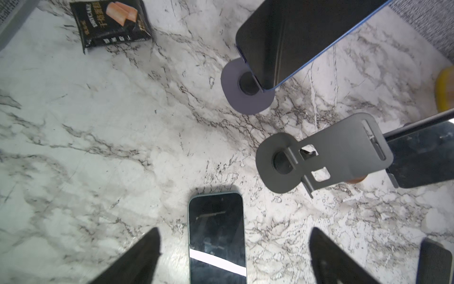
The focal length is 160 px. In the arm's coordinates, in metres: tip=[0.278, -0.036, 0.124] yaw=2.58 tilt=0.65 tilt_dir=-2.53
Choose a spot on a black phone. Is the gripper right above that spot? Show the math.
Black phone: pixel (215, 211)
Going straight down, the gripper lands at: (207, 199)
Offset right in the picture ≈ 0.010 m
Offset up in the picture ≈ -0.015 m
Picture right, in the arm's axes = (cos(yaw), sin(yaw)) = (cos(2.58), sin(2.58)) = (-0.846, 0.533)
Picture up, in the arm's axes = (-sin(yaw), cos(yaw)) = (-0.533, -0.846)
Move = offset right * picture right + offset up * picture up = 0.010 * (-0.846, 0.533) + (-0.015) * (-0.533, -0.846) = (0.000, 0.018) m
Goal = tip + move = (0.278, -0.036) + (0.000, 0.018) = (0.278, -0.018) m
Distance to move = sqrt(0.000^2 + 0.018^2) = 0.018 m
Lined up (within 0.02 m)? 0.018 < 0.02, so yes
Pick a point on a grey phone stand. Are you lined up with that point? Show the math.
Grey phone stand: pixel (352, 152)
Going straight down, the gripper lands at: (207, 199)
Offset right in the picture ≈ 0.125 m
Offset up in the picture ≈ 0.051 m
Picture right, in the arm's axes = (cos(yaw), sin(yaw)) = (cos(2.58), sin(2.58)) = (-0.846, 0.533)
Picture up, in the arm's axes = (-sin(yaw), cos(yaw)) = (-0.533, -0.846)
Move = offset right * picture right + offset up * picture up = 0.125 * (-0.846, 0.533) + 0.051 * (-0.533, -0.846) = (-0.133, 0.023) m
Goal = tip + move = (0.278, -0.036) + (-0.133, 0.023) = (0.145, -0.013) m
Distance to move = sqrt((-0.133)^2 + 0.023^2) = 0.135 m
Lined up (within 0.02 m)? 0.135 >= 0.02, so no
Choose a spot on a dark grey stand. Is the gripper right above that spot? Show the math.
Dark grey stand: pixel (249, 101)
Going straight down, the gripper lands at: (207, 199)
Offset right in the picture ≈ 0.060 m
Offset up in the picture ≈ 0.125 m
Picture right, in the arm's axes = (cos(yaw), sin(yaw)) = (cos(2.58), sin(2.58)) = (-0.846, 0.533)
Picture up, in the arm's axes = (-sin(yaw), cos(yaw)) = (-0.533, -0.846)
Move = offset right * picture right + offset up * picture up = 0.060 * (-0.846, 0.533) + 0.125 * (-0.533, -0.846) = (-0.117, -0.074) m
Goal = tip + move = (0.278, -0.036) + (-0.117, -0.074) = (0.161, -0.110) m
Distance to move = sqrt((-0.117)^2 + (-0.074)^2) = 0.138 m
Lined up (within 0.02 m)? 0.138 >= 0.02, so no
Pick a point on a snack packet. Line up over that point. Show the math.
Snack packet: pixel (111, 22)
Going straight down, the gripper lands at: (207, 199)
Offset right in the picture ≈ -0.112 m
Offset up in the picture ≈ 0.187 m
Picture right, in the arm's axes = (cos(yaw), sin(yaw)) = (cos(2.58), sin(2.58)) = (-0.846, 0.533)
Picture up, in the arm's axes = (-sin(yaw), cos(yaw)) = (-0.533, -0.846)
Move = offset right * picture right + offset up * picture up = -0.112 * (-0.846, 0.533) + 0.187 * (-0.533, -0.846) = (-0.005, -0.218) m
Goal = tip + move = (0.278, -0.036) + (-0.005, -0.218) = (0.273, -0.254) m
Distance to move = sqrt((-0.005)^2 + (-0.218)^2) = 0.218 m
Lined up before the move (within 0.02 m)? 0.218 >= 0.02, so no
